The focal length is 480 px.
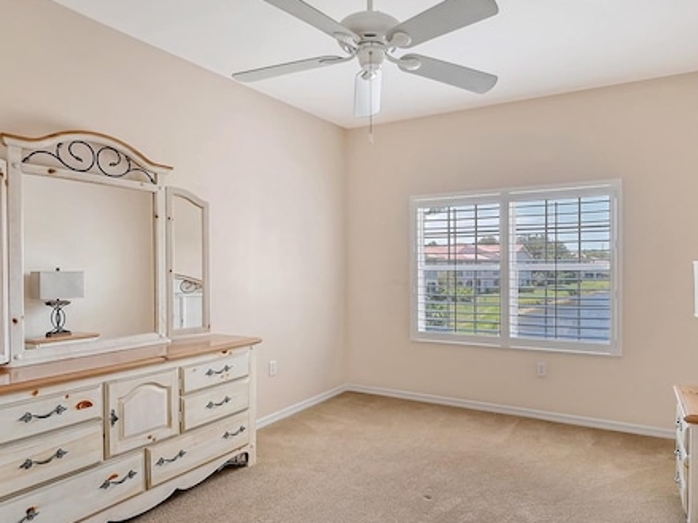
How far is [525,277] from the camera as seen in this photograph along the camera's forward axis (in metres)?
4.02

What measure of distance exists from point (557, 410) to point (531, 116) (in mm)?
2487

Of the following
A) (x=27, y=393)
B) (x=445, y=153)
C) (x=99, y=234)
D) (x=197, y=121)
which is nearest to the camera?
(x=27, y=393)

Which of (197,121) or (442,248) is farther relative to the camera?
(442,248)

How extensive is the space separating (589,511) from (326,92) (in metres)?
3.46

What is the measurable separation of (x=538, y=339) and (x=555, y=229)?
37.1 inches

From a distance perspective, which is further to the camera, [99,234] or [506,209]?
[506,209]

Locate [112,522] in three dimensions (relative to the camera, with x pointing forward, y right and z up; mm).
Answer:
(2602, -1167, -1306)

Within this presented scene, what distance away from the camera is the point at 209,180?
3693 millimetres

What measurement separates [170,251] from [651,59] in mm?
3508

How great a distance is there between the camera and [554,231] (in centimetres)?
387

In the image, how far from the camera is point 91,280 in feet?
9.60

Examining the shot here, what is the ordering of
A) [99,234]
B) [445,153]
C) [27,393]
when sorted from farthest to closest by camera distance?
[445,153], [99,234], [27,393]

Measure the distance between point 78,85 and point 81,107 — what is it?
0.12 meters

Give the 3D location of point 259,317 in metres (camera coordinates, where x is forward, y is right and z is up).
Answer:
(4.09, -0.71, -0.46)

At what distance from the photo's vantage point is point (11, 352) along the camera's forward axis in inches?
101

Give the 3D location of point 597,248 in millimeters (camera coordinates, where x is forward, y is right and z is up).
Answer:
(3672, 2003, 102)

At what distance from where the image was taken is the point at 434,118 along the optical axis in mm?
4471

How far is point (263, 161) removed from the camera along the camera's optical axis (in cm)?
412

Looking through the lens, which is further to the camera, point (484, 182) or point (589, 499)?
point (484, 182)

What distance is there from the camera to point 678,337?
334 cm

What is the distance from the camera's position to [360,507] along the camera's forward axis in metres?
2.66

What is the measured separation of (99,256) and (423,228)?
2.72 metres
